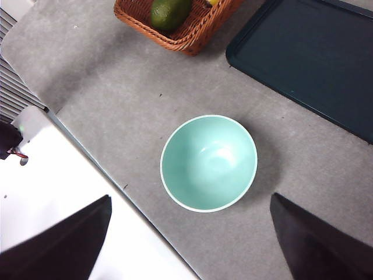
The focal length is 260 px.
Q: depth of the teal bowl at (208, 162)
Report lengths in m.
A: I'd estimate 0.364 m.
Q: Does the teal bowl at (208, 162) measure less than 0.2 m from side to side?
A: Yes
